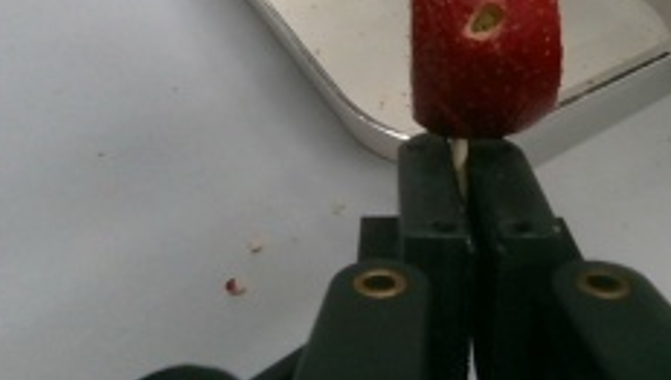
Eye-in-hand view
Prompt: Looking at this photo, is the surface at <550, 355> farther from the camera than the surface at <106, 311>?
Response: no

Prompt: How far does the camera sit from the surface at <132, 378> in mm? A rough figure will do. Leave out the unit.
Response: 131

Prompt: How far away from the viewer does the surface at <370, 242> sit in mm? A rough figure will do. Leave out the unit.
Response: 86

